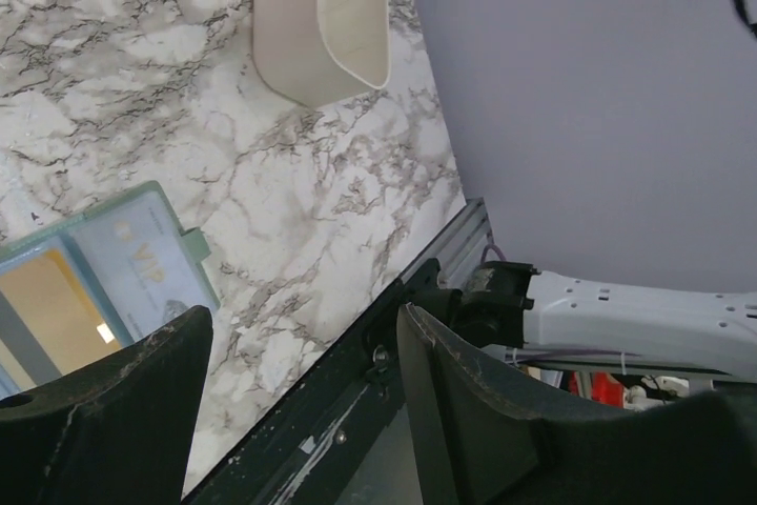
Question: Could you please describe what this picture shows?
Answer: A dark two-fingered gripper is over a marble-patterned surface holding a green-edged tray with cards and a cream container, with a white robot arm at the right.

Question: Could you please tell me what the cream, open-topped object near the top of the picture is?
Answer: A plastic container

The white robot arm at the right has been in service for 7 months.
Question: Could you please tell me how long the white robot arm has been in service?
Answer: 7 months

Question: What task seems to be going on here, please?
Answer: The robot may be about to handle the cards, though no grasp is visible yet.

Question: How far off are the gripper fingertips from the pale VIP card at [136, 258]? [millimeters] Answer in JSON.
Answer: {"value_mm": 177}

